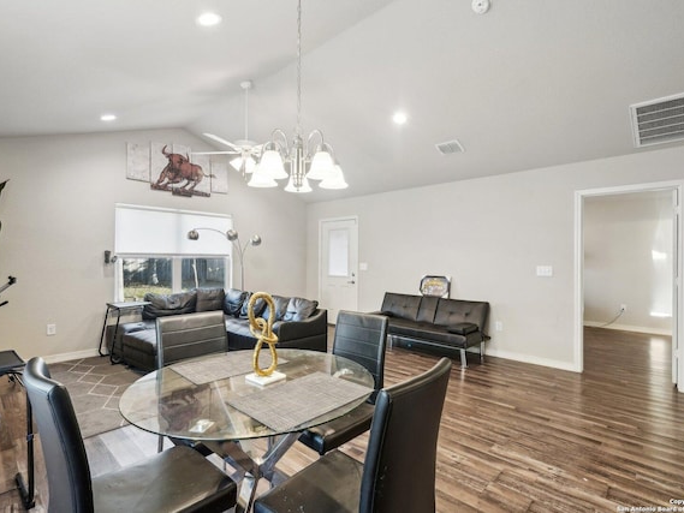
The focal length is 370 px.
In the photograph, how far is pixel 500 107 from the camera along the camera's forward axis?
12.3 ft

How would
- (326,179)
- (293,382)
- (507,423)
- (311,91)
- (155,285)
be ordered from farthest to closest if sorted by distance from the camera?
1. (155,285)
2. (311,91)
3. (507,423)
4. (326,179)
5. (293,382)

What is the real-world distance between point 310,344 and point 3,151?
423 cm

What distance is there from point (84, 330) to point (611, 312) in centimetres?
903

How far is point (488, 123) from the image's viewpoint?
4.02 metres

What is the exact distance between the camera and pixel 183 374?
189cm

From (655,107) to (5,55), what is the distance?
5.10m

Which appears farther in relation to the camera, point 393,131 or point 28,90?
point 393,131

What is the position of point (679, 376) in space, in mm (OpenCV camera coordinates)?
(3388, 1206, 3732)

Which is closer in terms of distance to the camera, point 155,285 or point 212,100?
point 212,100

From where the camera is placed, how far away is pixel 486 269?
517 cm

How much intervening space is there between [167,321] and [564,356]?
4451 millimetres

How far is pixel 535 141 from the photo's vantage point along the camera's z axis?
4.14m

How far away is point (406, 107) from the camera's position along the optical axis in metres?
4.04

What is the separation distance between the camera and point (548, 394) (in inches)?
143

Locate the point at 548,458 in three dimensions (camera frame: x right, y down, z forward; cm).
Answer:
(137, 134, 245)

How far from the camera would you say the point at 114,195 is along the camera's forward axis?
5.05 meters

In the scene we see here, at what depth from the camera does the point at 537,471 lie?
2301 mm

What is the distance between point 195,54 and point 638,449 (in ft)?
14.9

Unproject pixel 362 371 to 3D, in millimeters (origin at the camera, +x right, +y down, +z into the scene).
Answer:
(111, 634, 2010)

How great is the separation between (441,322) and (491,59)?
3.29m

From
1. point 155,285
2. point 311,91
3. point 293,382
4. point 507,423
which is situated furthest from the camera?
point 155,285
